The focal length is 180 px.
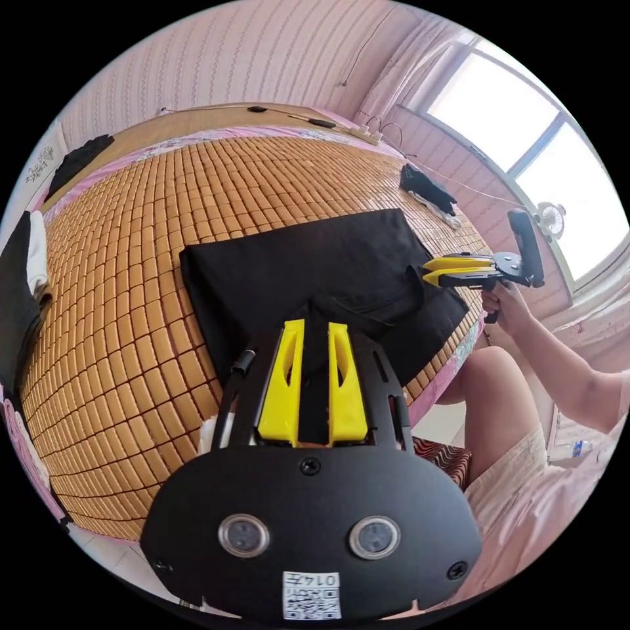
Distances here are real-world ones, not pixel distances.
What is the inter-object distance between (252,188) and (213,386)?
17.82 inches

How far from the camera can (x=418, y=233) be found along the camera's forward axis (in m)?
0.537

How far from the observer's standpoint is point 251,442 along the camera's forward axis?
0.181ft

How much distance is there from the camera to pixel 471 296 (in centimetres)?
50.9

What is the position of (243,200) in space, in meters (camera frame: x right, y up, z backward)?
(-0.176, 0.275, -0.353)

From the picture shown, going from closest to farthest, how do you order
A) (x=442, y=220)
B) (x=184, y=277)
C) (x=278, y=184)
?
1. (x=184, y=277)
2. (x=278, y=184)
3. (x=442, y=220)

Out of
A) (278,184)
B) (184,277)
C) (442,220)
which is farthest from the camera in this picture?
(442,220)

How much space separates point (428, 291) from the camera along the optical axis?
39.5 cm

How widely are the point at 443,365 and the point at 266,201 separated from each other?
55.3 cm

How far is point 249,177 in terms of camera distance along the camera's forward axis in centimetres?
39.2

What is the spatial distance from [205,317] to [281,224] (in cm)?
24.7

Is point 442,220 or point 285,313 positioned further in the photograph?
point 442,220

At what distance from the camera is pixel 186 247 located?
0.247m

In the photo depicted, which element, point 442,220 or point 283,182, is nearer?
point 283,182

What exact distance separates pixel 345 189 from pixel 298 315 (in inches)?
18.74

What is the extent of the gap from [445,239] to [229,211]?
2.494 feet

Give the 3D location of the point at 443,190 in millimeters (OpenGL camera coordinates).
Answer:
(589, 615, -630)

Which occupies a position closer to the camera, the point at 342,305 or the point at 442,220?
the point at 342,305

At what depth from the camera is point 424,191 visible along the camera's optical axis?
25.94 inches

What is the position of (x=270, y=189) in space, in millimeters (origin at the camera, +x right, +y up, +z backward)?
(-124, 331, -394)

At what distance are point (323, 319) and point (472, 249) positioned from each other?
93.6cm

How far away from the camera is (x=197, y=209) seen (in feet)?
1.001

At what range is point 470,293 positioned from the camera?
0.515 metres
